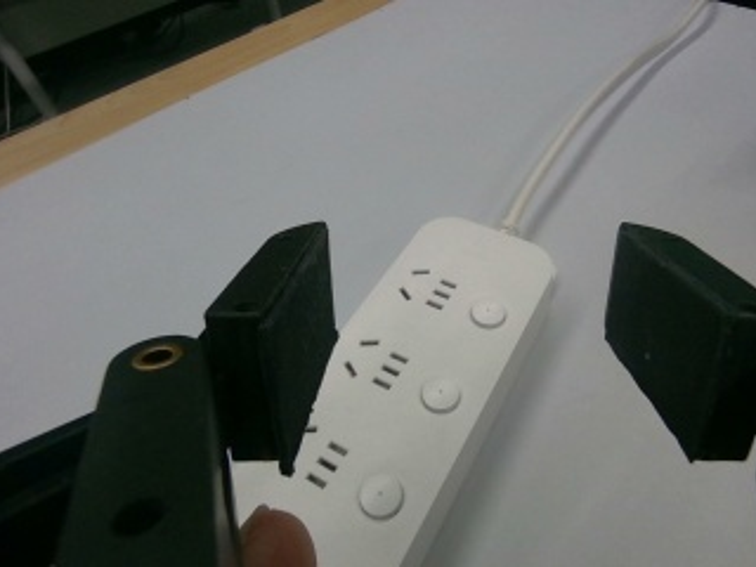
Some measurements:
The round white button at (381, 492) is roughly 0.6 in across.
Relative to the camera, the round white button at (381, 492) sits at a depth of 6.8 in.
